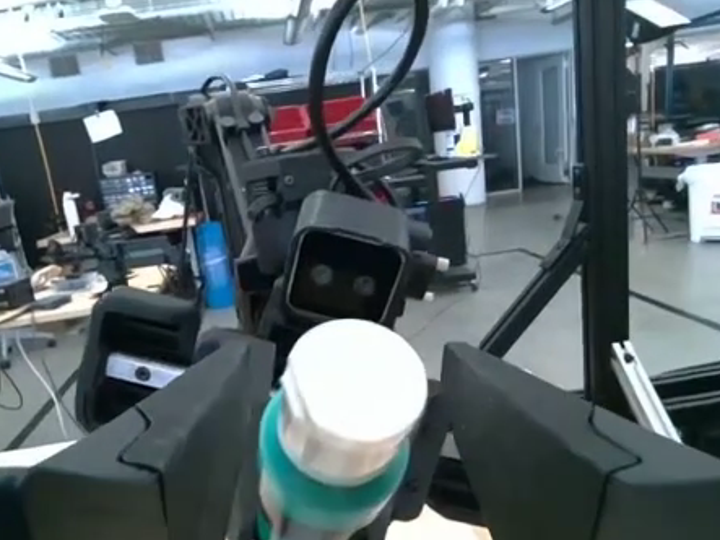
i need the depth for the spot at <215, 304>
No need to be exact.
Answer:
The depth is 155 in.
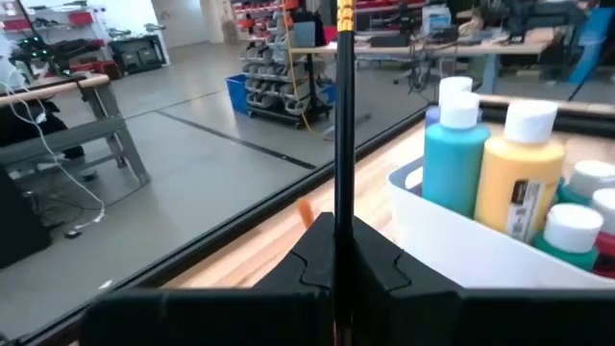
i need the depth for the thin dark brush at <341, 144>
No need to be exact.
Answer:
The depth is 4 in.
